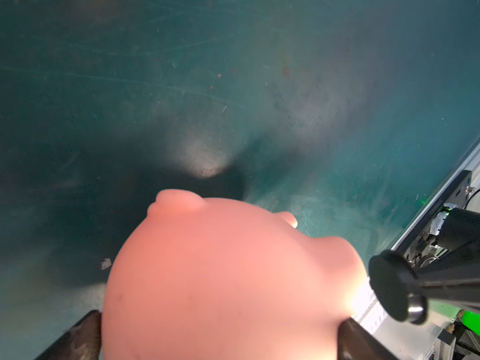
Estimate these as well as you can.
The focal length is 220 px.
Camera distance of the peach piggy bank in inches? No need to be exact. 3
